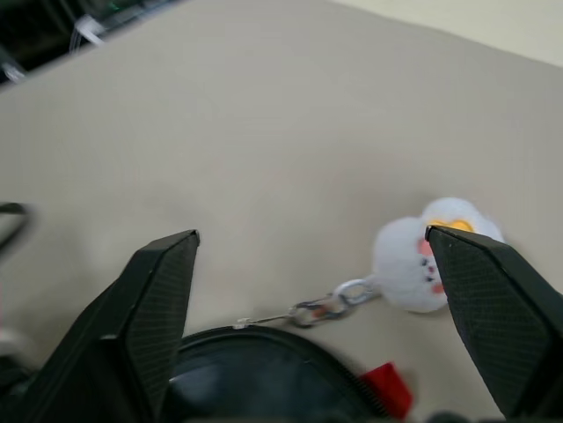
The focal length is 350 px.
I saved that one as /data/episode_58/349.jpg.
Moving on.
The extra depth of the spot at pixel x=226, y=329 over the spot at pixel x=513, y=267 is 12 cm.
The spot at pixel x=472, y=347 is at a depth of 8 cm.
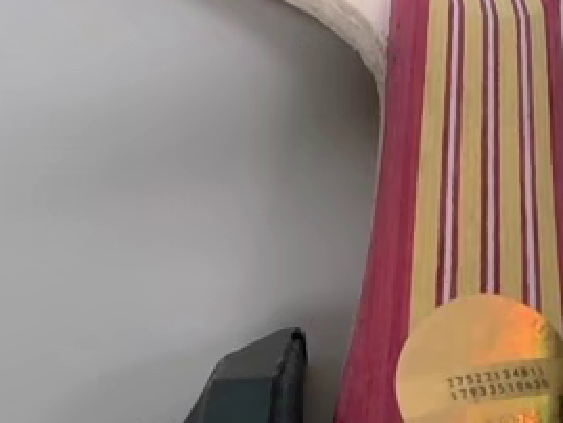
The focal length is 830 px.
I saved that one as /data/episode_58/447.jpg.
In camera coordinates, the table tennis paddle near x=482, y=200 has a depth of 9 cm.
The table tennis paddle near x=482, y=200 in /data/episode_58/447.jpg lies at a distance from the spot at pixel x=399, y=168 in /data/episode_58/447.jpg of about 1 cm.
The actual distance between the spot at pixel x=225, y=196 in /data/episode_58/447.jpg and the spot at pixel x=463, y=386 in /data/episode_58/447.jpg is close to 5 cm.
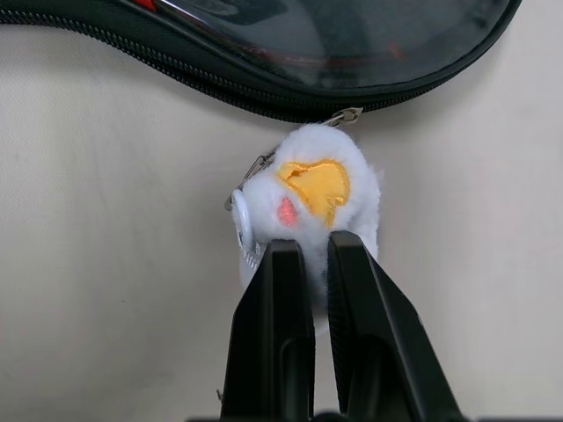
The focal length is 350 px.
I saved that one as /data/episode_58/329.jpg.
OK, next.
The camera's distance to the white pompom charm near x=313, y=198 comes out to 9 cm.
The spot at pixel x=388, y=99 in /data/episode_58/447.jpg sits 10 cm from the camera.
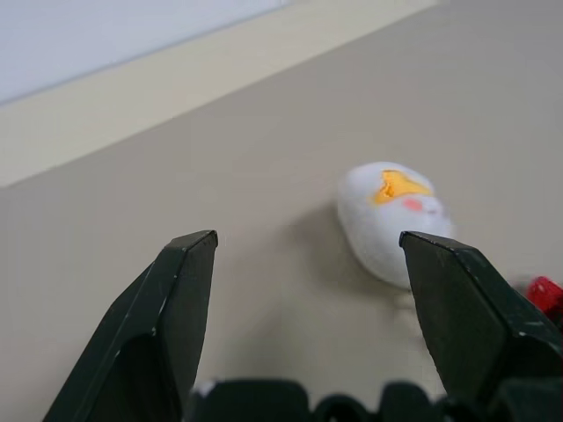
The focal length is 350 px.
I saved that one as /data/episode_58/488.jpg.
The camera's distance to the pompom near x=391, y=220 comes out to 16 cm.
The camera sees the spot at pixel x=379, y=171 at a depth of 17 cm.
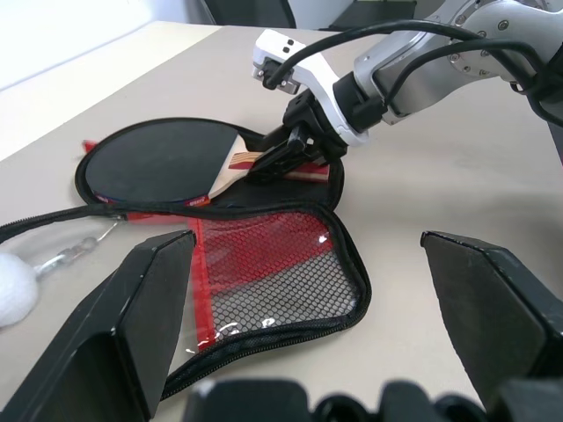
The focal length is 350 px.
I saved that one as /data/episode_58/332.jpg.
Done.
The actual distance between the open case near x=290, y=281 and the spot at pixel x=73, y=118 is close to 40 cm.
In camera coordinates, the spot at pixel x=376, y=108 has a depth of 27 cm.
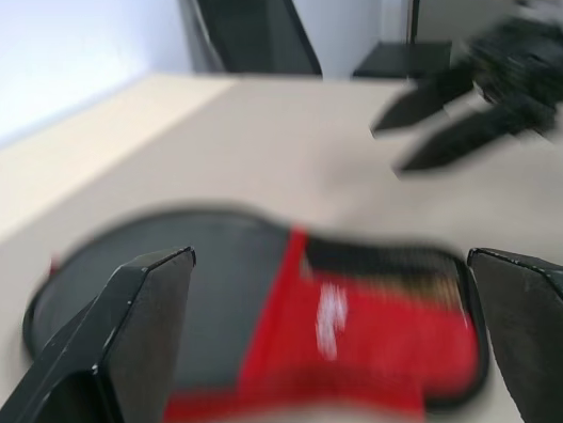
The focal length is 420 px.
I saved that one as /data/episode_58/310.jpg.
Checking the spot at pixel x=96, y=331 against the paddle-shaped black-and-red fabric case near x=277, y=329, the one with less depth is the spot at pixel x=96, y=331.
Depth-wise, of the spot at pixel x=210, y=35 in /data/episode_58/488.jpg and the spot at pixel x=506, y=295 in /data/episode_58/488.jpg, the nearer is the spot at pixel x=506, y=295 in /data/episode_58/488.jpg.
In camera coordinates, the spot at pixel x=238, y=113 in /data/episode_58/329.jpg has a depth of 13 cm.
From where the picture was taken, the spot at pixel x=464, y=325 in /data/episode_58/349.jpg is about 9 cm away.
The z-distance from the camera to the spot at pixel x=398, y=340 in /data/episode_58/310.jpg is 23 cm.
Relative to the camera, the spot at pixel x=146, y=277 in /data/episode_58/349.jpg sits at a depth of 7 cm.
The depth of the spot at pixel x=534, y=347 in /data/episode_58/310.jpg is 7 cm.
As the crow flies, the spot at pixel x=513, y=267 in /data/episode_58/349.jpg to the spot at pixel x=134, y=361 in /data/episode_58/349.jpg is 8 cm.
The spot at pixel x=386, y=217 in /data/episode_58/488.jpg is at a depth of 16 cm.
